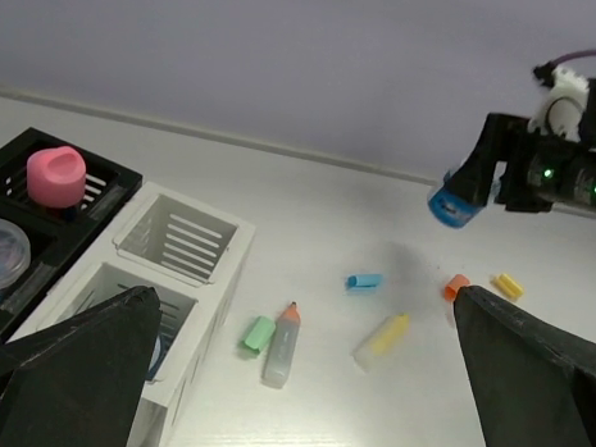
From where this photo was taken, how far away is the spot at pixel (506, 21), in m? Answer: 0.691
what depth is the spot at pixel (522, 186) at
Report lengths in m. Answer: 0.514
How much distance separates the camera from the spot at pixel (340, 398), in m? Answer: 0.500
